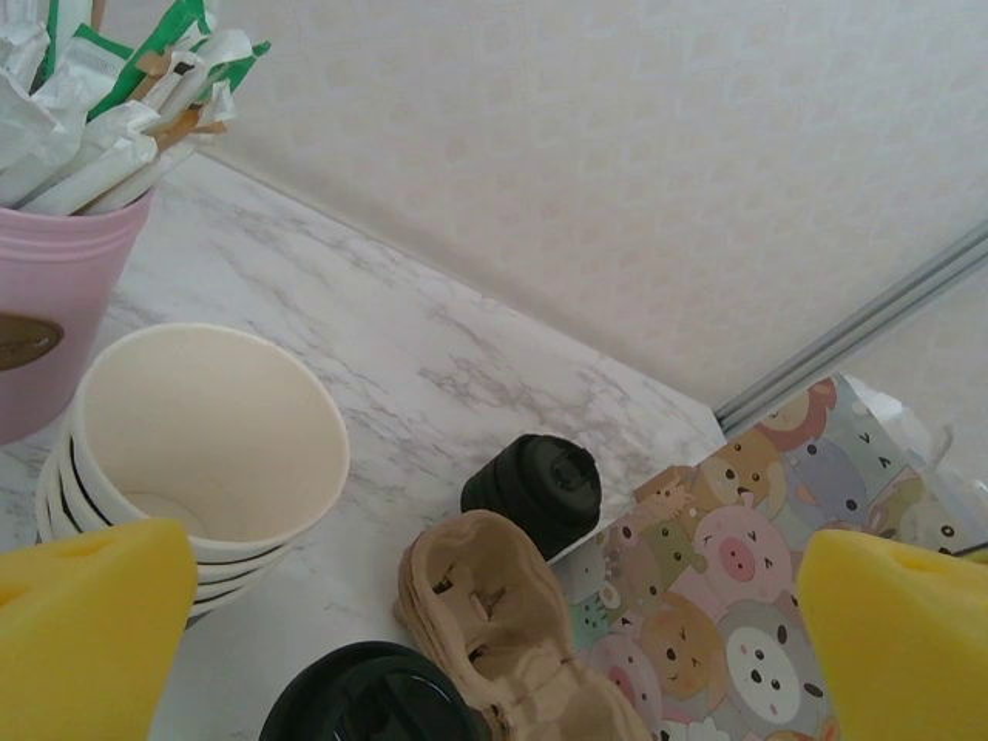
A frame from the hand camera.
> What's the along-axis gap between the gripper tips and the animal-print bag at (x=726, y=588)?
around 7 inches
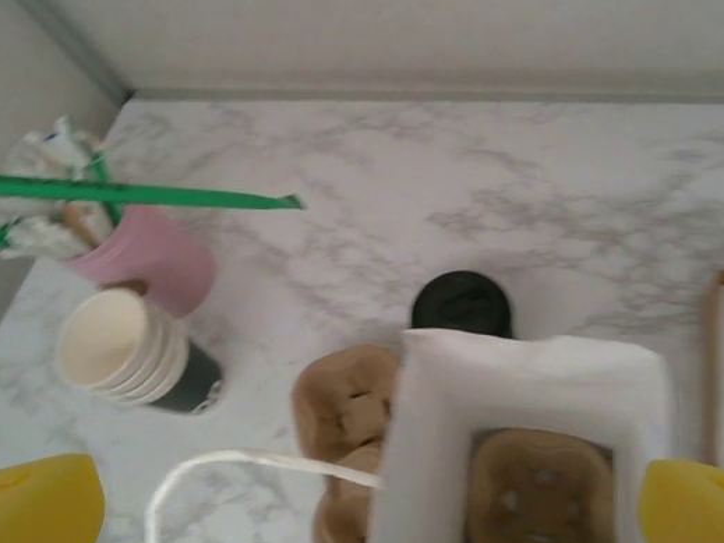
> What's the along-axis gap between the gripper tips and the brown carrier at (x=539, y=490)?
around 10 inches
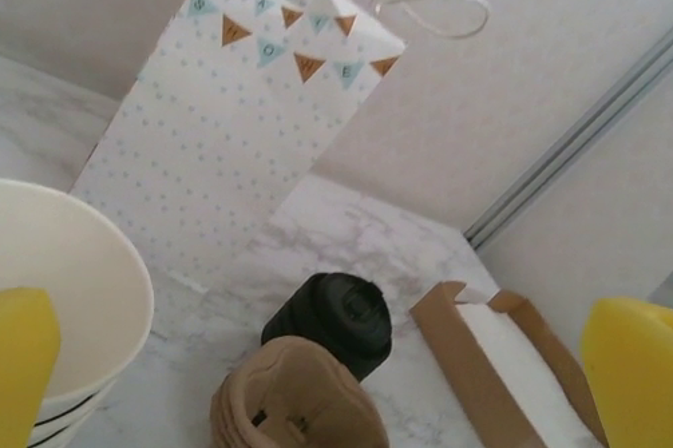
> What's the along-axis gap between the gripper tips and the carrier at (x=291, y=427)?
around 6 inches
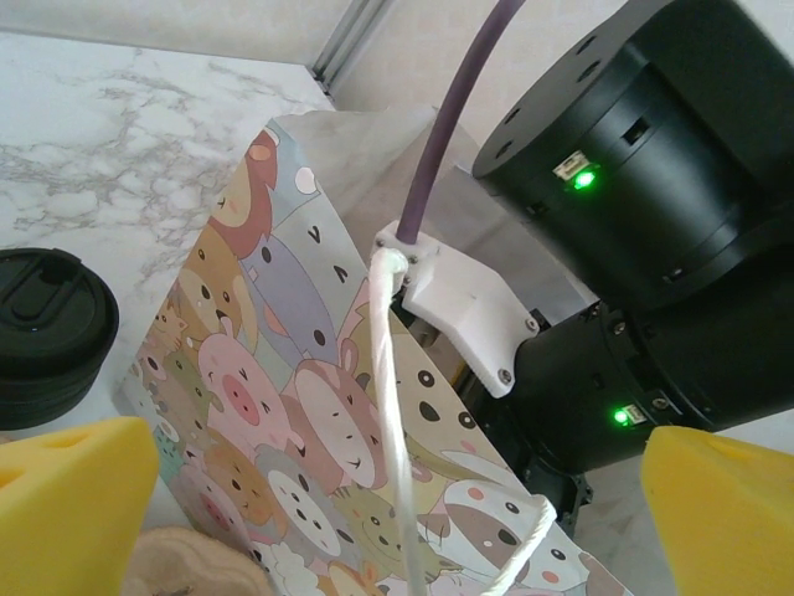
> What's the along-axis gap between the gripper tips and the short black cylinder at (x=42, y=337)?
around 6 inches
